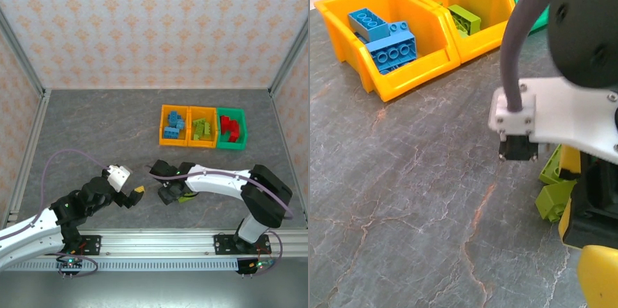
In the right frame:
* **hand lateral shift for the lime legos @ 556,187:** Right: 103 millimetres
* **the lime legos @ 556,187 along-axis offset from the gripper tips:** 140 millimetres
